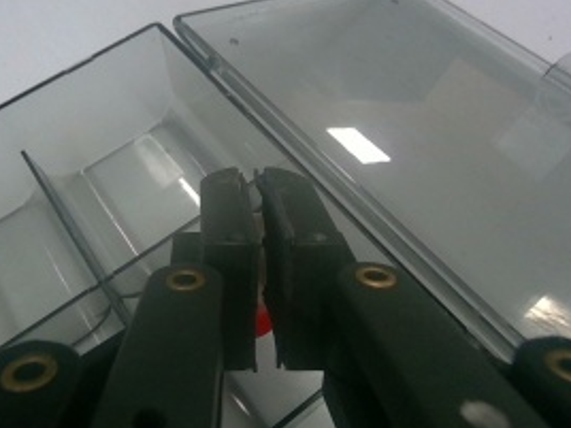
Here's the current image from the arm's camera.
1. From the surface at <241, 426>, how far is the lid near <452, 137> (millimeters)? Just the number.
129
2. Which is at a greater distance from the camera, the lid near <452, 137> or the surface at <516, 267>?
lid near <452, 137>
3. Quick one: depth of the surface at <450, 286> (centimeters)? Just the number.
15.6
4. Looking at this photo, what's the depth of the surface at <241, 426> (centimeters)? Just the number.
13.2
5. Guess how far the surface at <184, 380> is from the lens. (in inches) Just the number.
2.1
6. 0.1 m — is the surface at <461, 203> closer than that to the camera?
nope
